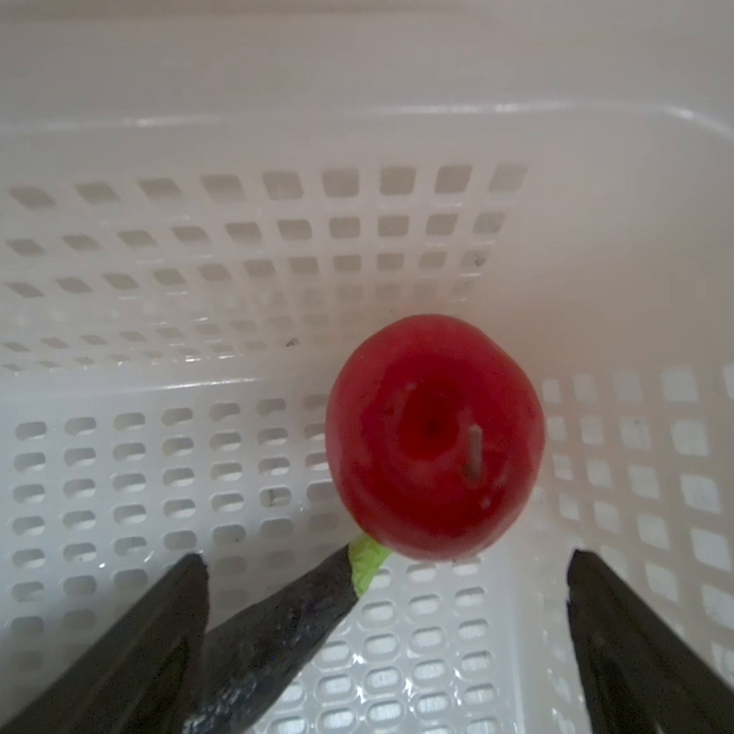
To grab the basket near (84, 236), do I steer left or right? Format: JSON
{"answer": "left"}
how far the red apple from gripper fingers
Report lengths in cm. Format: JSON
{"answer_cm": 3.7}
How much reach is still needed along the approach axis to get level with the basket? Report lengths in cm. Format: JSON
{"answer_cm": 2.3}
